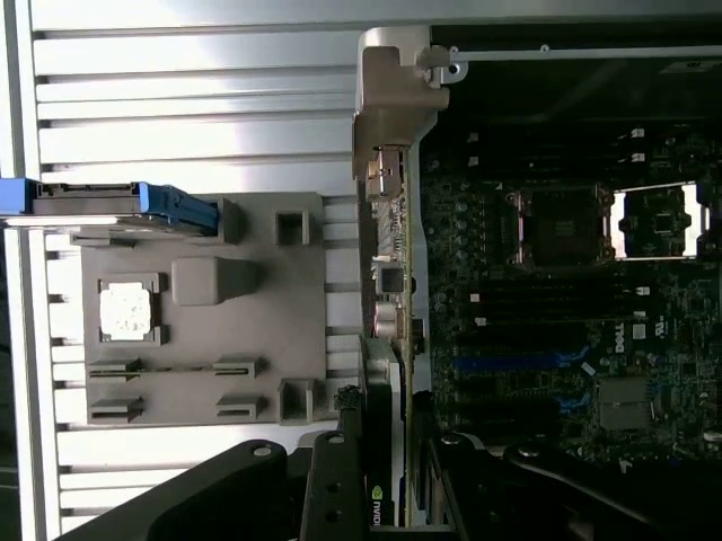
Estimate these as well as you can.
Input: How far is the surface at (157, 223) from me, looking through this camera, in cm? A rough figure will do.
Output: Around 27 cm.
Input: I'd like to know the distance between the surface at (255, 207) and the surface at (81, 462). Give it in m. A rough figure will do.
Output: Around 0.29 m.
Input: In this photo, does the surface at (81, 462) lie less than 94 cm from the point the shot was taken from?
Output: Yes.
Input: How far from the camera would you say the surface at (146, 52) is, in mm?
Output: Around 396 mm.
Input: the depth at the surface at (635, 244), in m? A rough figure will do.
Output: Around 0.39 m.
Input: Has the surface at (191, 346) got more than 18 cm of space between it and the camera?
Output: Yes.
